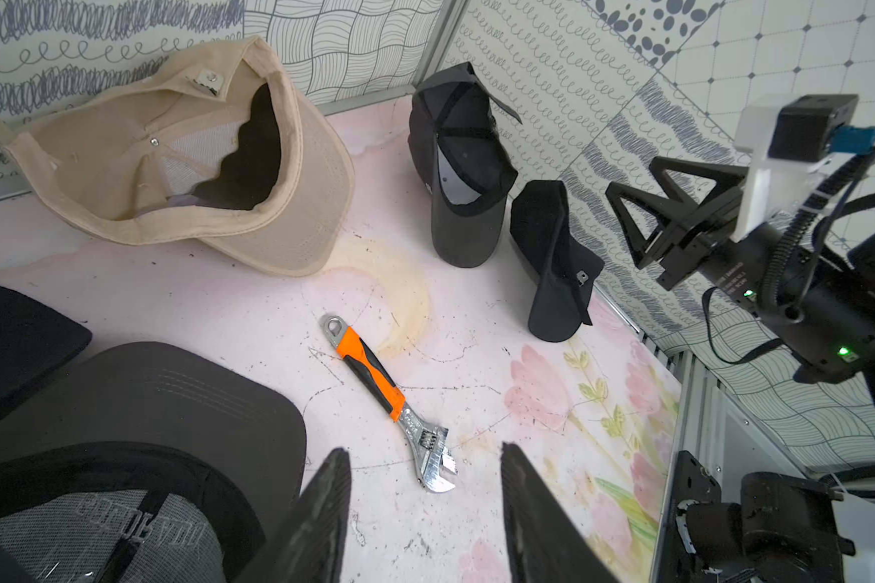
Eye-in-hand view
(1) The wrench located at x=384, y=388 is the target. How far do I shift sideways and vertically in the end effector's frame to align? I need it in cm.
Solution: Left 4.3 centimeters, then down 16.6 centimeters.
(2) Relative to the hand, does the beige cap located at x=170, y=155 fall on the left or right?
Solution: Left.
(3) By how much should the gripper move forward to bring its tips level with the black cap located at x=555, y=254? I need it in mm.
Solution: Approx. 363 millimeters.
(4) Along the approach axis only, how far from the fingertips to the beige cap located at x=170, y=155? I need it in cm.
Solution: Approx. 32.4 centimeters.
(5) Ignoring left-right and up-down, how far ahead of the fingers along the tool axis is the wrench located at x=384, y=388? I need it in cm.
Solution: Approx. 19.7 centimeters.
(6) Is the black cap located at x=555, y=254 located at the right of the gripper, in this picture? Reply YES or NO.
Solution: YES.
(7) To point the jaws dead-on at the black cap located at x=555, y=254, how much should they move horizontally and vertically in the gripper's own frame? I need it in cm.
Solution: Right 17.9 centimeters, then down 9.7 centimeters.
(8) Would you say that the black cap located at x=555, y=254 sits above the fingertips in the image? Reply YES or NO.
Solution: YES.
